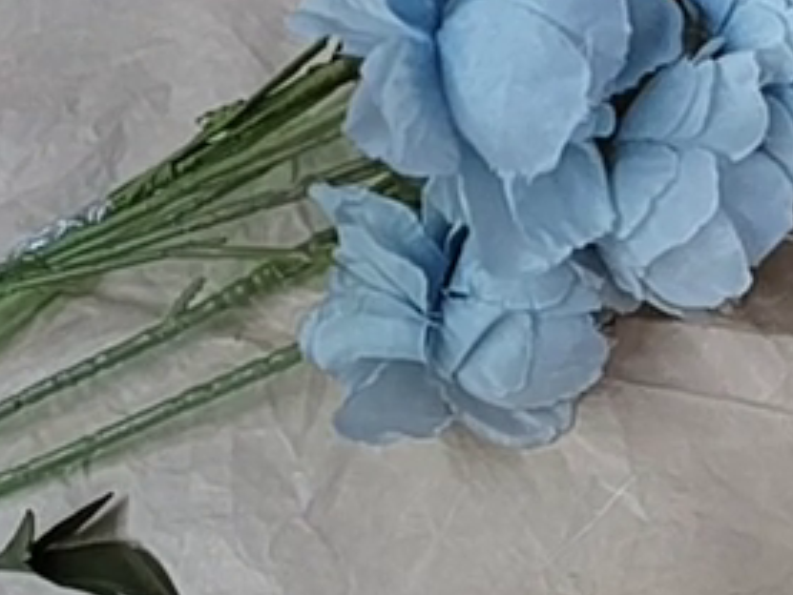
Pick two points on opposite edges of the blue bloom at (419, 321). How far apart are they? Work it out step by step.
Real size: about 6.4 cm
Opposite edges: (316, 311), (603, 339)
Apparent size = sqrt((603 - 316)^2 + (339 - 311)^2) = 288 px
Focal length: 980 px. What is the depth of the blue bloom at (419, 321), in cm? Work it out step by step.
Distance = focal length * real size / apparent size = 980 * 6.4 / 288 = 21.8 cm
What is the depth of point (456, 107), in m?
0.170
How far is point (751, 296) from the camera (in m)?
0.218
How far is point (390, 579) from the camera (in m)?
0.213
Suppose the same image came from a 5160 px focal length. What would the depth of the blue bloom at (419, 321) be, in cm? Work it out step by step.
Distance = focal length * real size / apparent size = 5160 * 6.4 / 288 = 114.7 cm
